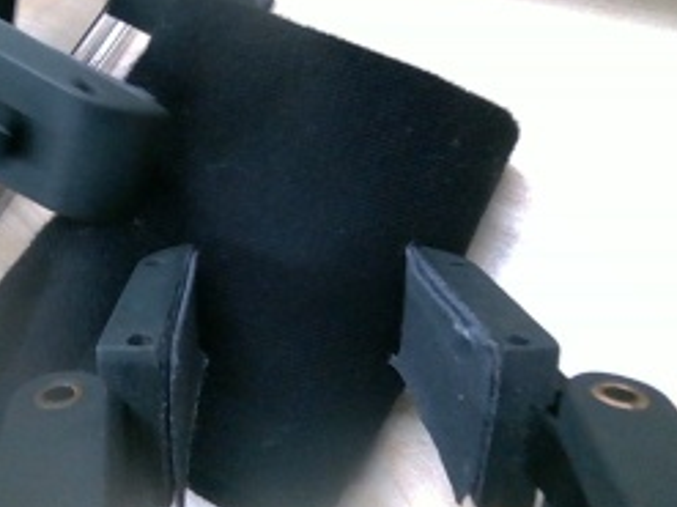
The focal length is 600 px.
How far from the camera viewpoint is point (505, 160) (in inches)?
5.03

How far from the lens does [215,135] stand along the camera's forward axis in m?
0.112

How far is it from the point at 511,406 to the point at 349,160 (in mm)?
52

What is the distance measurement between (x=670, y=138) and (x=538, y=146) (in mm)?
23

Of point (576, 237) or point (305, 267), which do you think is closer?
point (305, 267)

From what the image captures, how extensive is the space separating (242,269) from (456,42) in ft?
0.291

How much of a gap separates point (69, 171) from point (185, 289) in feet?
0.076

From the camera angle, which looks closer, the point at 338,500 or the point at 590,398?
the point at 590,398

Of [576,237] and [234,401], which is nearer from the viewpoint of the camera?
[234,401]

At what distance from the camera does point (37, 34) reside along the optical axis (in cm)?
22.3

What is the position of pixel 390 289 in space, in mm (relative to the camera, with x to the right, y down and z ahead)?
(8, 6, 99)

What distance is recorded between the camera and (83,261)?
91mm

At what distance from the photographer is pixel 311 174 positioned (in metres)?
0.112

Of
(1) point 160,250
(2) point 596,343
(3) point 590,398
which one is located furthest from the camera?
(2) point 596,343

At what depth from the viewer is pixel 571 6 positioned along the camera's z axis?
0.143 m

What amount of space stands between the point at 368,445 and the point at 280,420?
0.024 metres

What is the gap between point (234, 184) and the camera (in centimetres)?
10.6

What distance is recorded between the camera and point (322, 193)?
112 mm

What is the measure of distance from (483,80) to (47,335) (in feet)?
0.360

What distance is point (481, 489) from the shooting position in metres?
0.075

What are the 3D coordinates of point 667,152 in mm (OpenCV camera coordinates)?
(62, -19, 124)

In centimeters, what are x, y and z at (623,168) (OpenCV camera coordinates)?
(5.5, -1.7, 12.5)

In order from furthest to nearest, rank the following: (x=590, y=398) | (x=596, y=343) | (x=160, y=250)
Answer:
1. (x=596, y=343)
2. (x=160, y=250)
3. (x=590, y=398)
